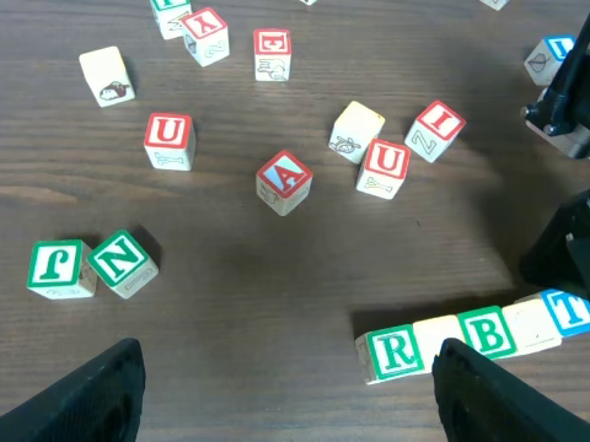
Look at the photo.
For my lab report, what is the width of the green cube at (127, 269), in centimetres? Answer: 2.9 cm
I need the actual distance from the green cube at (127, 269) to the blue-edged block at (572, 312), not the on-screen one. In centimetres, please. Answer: 28.2 cm
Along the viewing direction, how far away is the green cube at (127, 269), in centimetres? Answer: 24.5 cm
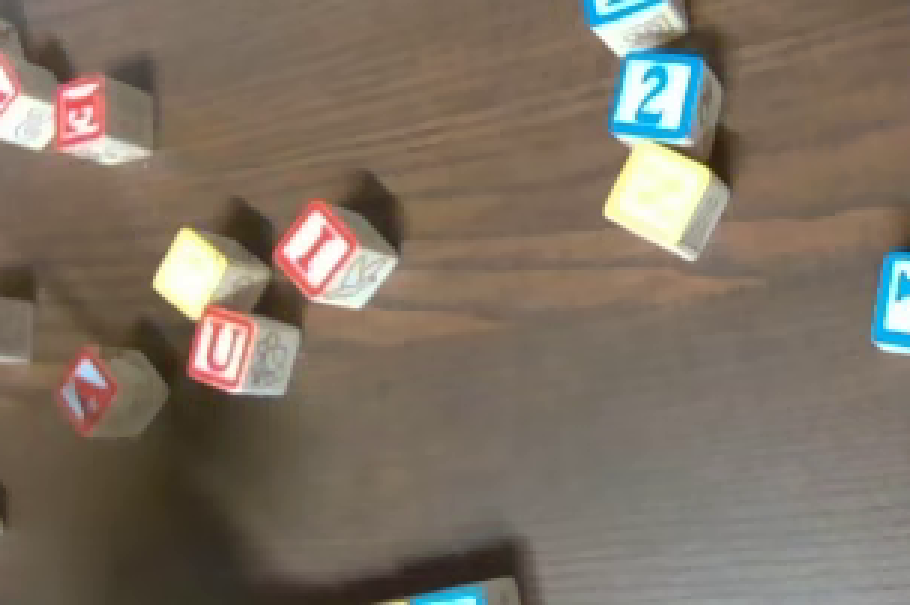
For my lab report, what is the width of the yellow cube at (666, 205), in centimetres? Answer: 3.8 cm
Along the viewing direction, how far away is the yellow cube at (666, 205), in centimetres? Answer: 33.2 cm
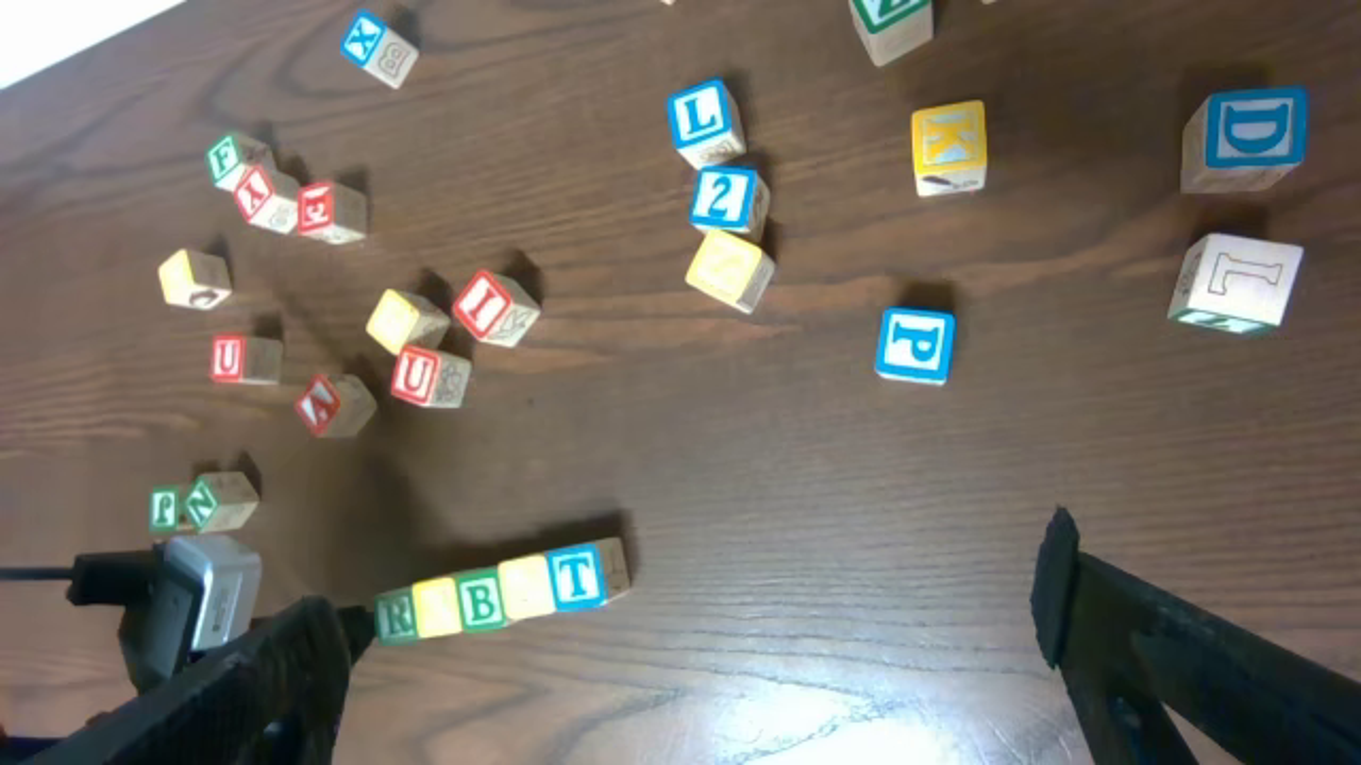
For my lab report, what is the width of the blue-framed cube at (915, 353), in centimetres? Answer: 3.0 cm
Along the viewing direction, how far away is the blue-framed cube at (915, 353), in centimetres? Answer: 30.0 cm
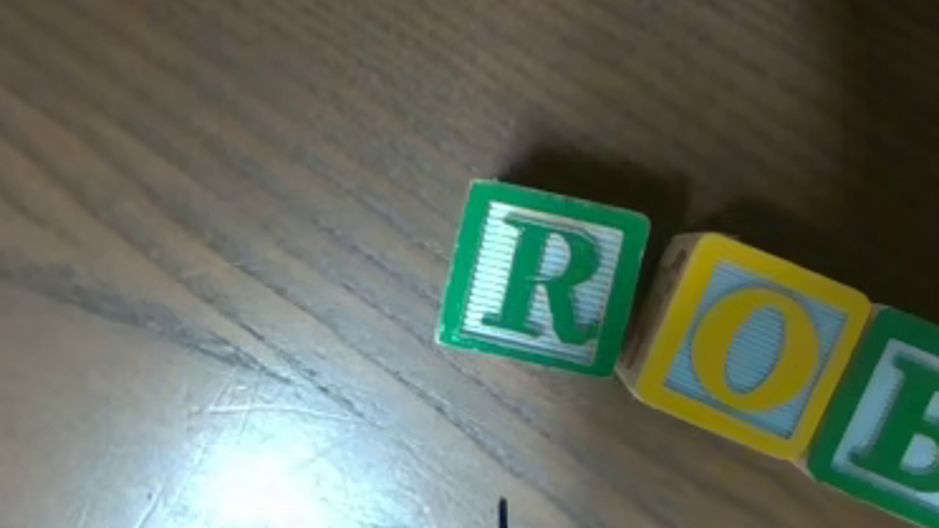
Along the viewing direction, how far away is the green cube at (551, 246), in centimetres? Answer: 13.3 cm
